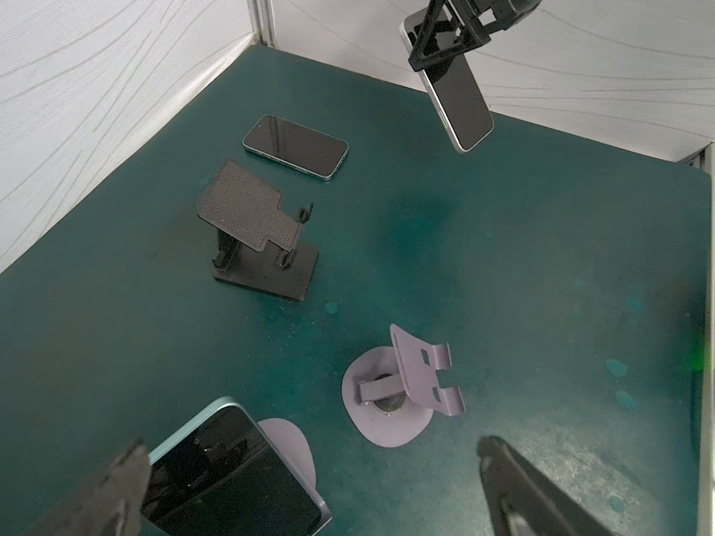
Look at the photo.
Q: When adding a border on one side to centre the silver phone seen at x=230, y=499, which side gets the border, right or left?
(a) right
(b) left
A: (b)
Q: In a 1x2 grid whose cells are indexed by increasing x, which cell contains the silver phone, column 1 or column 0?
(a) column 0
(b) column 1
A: (a)
